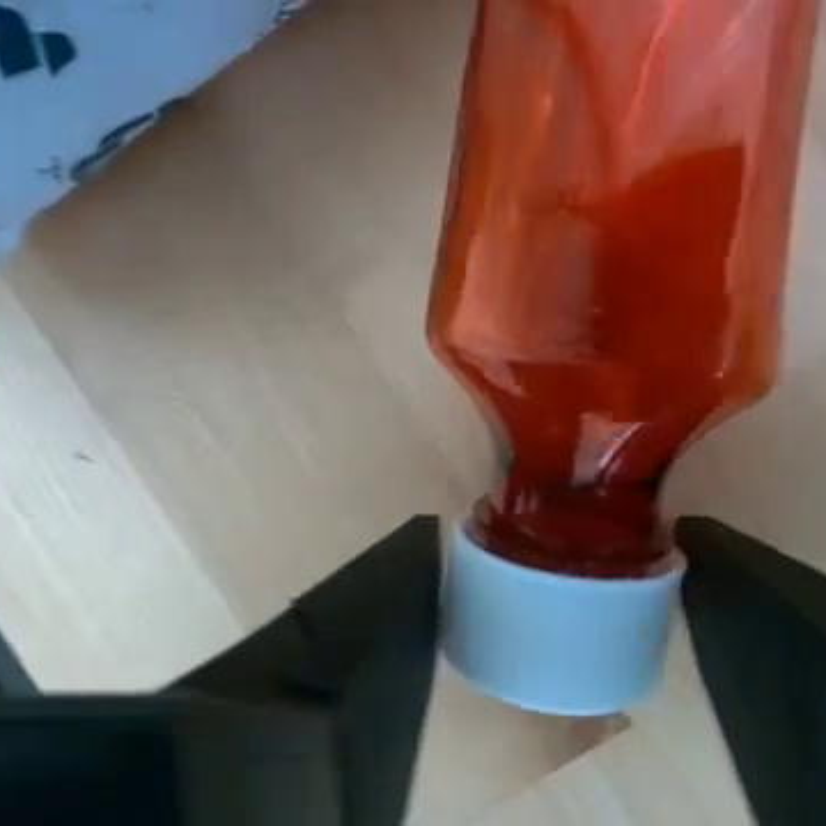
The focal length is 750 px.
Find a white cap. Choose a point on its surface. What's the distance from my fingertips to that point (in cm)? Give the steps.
Where the fingertips would meet: pixel (559, 543), depth: about 10.9 cm
White cap: pixel (558, 632), depth: about 8.2 cm
Ahead = object depth - fingertip depth = 8.2 - 10.9 = -2.7 cm
Right of the fingertips: about -0.3 cm
Down from the fingertips: about 0.5 cm
Straight-line distance = sqrt(ahead^2 + right^2 + down^2) = sqrt((-2.7)^2 + (-0.3)^2 + 0.5^2) = 2.8 cm
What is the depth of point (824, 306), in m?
0.09
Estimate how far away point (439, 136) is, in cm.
9.9
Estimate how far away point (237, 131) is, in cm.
10.4
